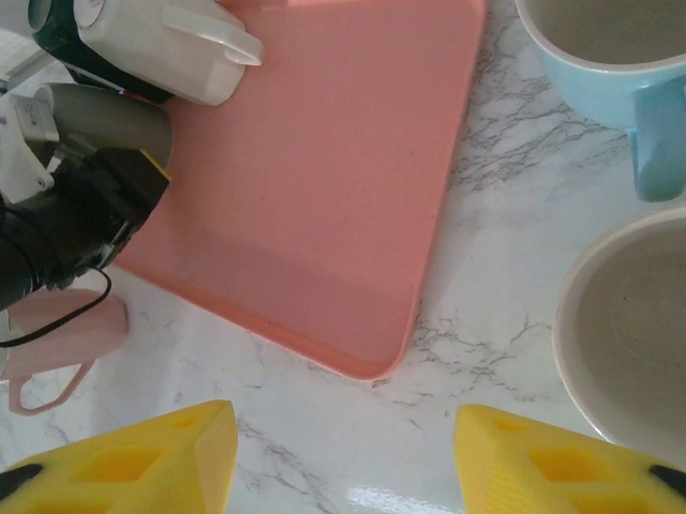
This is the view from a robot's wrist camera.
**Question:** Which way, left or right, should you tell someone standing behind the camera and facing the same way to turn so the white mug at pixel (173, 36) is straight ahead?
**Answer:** left

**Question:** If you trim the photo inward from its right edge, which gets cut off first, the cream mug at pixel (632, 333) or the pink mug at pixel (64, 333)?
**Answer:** the cream mug

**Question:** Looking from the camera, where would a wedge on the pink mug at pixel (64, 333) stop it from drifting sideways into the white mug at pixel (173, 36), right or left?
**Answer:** right

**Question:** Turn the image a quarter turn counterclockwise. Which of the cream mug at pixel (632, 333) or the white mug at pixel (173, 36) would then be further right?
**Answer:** the cream mug

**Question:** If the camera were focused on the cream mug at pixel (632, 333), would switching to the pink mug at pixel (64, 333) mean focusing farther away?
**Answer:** yes

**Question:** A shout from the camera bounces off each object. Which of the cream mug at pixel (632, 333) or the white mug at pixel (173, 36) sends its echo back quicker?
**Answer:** the cream mug

